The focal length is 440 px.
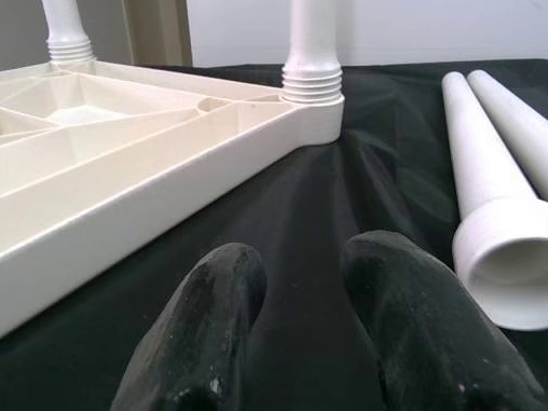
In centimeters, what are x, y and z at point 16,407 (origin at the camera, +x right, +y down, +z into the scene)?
(-8.0, 6.3, 13.3)

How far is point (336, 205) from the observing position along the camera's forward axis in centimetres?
24.5

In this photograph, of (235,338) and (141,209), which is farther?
(141,209)

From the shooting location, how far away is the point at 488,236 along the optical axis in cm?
16.5

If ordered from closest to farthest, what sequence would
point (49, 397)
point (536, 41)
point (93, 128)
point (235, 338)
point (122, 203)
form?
point (235, 338) → point (49, 397) → point (122, 203) → point (93, 128) → point (536, 41)

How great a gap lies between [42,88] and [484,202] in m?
0.38

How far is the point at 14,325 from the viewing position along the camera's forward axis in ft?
0.54

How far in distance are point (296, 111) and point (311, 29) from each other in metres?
0.07

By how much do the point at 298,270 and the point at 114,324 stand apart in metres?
0.08

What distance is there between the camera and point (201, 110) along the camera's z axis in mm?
343

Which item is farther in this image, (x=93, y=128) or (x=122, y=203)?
(x=93, y=128)

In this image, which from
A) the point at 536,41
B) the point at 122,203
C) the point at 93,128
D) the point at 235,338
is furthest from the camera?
the point at 536,41

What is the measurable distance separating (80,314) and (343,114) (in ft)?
0.90

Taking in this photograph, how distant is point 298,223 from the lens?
0.23 m

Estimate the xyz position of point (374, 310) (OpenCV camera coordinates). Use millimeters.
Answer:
(19, 20, 82)

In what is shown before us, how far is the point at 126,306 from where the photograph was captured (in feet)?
0.57

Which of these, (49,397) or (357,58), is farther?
(357,58)

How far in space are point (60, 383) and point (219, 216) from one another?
0.12m

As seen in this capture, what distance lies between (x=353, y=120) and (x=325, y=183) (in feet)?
0.38

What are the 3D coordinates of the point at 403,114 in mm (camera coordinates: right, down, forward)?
(110, -77, 371)

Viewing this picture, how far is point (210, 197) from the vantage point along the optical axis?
252 millimetres

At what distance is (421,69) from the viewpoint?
0.49 meters

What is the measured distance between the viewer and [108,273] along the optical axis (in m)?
0.20
